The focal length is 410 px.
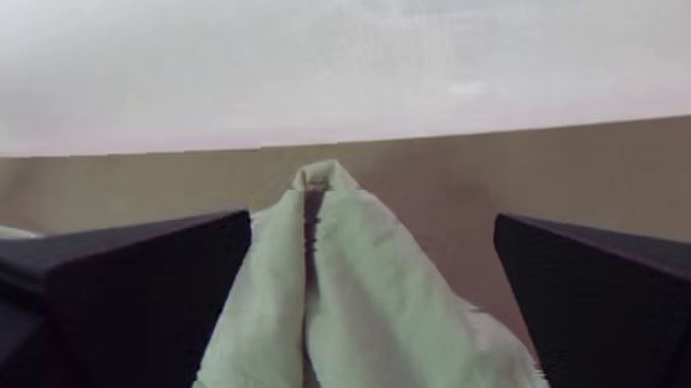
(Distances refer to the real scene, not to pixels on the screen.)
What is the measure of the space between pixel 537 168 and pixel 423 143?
0.07 metres

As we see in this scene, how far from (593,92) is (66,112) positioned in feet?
1.50

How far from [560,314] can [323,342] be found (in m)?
0.14

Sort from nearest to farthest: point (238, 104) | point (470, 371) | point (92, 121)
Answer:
point (470, 371) < point (238, 104) < point (92, 121)

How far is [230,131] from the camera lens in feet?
1.00

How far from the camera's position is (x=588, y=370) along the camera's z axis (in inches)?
2.63

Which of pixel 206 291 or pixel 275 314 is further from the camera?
pixel 275 314

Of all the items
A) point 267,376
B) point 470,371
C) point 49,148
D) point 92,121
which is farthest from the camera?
point 49,148

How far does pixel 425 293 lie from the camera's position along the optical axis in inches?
7.66

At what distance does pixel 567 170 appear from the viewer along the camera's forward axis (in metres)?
0.21

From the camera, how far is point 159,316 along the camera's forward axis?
7.0 centimetres

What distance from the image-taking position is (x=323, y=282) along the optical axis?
21.4 centimetres

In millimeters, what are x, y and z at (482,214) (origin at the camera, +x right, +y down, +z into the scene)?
(74, 13, 216)

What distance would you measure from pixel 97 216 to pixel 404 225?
0.25 m

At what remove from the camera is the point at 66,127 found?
13.99 inches

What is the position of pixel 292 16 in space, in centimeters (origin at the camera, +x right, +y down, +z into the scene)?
(-3.2, -10.2, 22.1)

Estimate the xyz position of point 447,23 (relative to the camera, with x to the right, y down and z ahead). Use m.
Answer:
(0.058, -0.096, 0.213)

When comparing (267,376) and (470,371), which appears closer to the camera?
(470,371)

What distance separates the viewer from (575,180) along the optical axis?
0.21m

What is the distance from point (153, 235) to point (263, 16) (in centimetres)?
18.9

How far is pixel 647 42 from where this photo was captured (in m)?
0.20

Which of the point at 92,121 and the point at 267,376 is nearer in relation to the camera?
the point at 267,376

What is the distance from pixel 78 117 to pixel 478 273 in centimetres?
37.3
